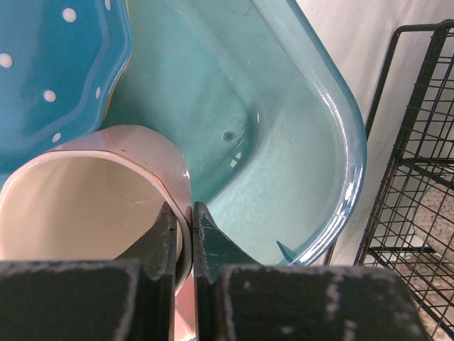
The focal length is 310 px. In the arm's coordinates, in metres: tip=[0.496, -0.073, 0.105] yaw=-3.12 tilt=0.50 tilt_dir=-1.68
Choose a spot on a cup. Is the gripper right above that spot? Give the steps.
Cup: pixel (83, 198)
Going straight down, the gripper lands at: (180, 151)
Error right in the image ≈ -0.058 m
Error up in the image ≈ -0.006 m
Image right, in the arm's axes = (cos(yaw), sin(yaw)) = (cos(-3.12), sin(-3.12)) = (-1.000, -0.022)
Image up, in the arm's axes = (-sin(yaw), cos(yaw)) = (0.022, -1.000)
Move = error right × image right + error up × image up = -0.058 × (-1.000, -0.022) + (-0.006) × (0.022, -1.000) = (0.058, 0.007) m
Target = tip + move = (0.496, -0.073) + (0.058, 0.007) = (0.554, -0.066) m
Length of the move = √(0.058² + 0.007²) = 0.058 m
Lined up (within 0.02 m)? 0.058 ≥ 0.02, so no
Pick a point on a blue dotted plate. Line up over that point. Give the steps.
Blue dotted plate: pixel (6, 67)
Going straight down, the gripper lands at: (180, 151)
Error right in the image ≈ -0.100 m
Error up in the image ≈ 0.064 m
Image right, in the arm's axes = (cos(yaw), sin(yaw)) = (cos(-3.12), sin(-3.12)) = (-1.000, -0.022)
Image up, in the arm's axes = (-sin(yaw), cos(yaw)) = (0.022, -1.000)
Move = error right × image right + error up × image up = -0.100 × (-1.000, -0.022) + 0.064 × (0.022, -1.000) = (0.101, -0.062) m
Target = tip + move = (0.496, -0.073) + (0.101, -0.062) = (0.597, -0.135) m
Length of the move = √(0.101² + (-0.062)²) = 0.119 m
Already lined up (within 0.02 m)? 0.119 ≥ 0.02, so no
